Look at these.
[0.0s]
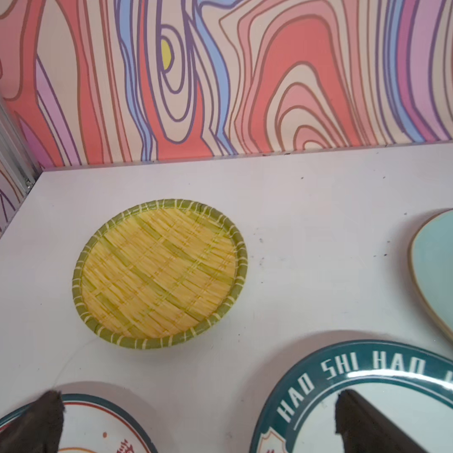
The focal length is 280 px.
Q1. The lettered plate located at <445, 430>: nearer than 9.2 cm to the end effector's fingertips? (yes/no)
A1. No.

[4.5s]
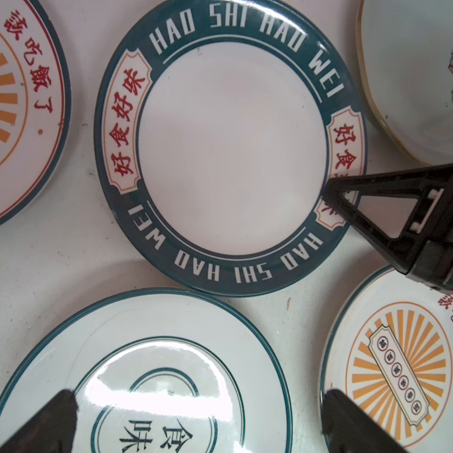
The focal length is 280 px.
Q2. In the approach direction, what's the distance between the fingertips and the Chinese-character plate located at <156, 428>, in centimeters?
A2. 6.1 cm.

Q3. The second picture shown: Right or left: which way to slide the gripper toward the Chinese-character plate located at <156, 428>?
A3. Left.

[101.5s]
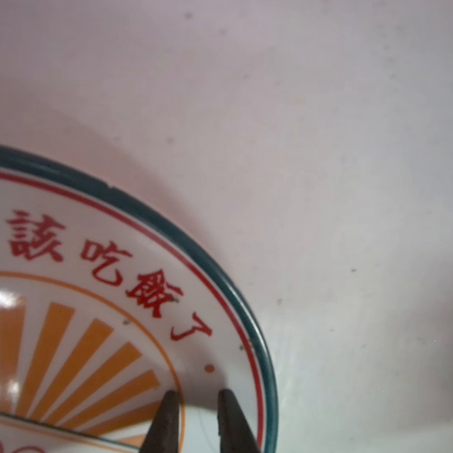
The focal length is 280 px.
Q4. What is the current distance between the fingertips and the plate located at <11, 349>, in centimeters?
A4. 6.0 cm.

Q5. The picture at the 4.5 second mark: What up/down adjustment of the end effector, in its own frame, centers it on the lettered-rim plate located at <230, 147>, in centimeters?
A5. Up by 5.4 cm.

